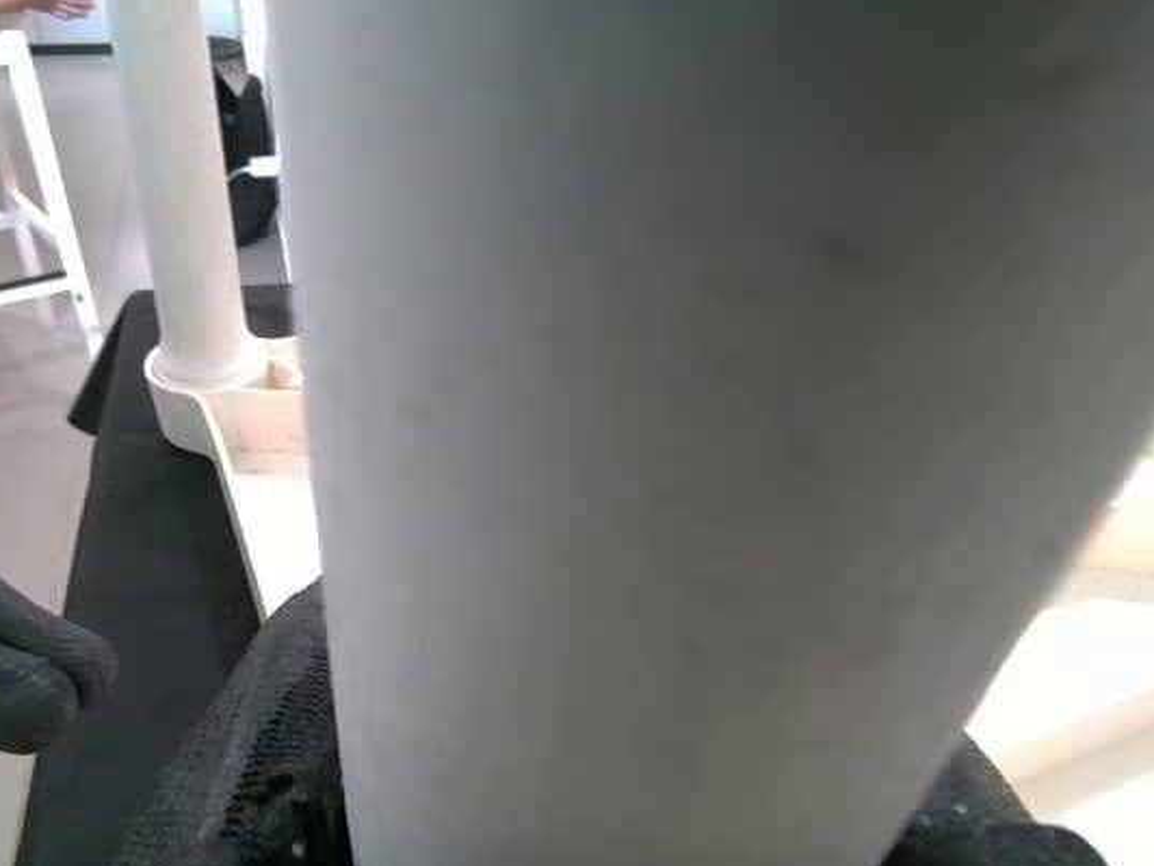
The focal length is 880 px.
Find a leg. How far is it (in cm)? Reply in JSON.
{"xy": [704, 414], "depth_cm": 4.5}
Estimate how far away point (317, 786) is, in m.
0.062
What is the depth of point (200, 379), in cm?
40.7
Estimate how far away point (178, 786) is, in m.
0.062
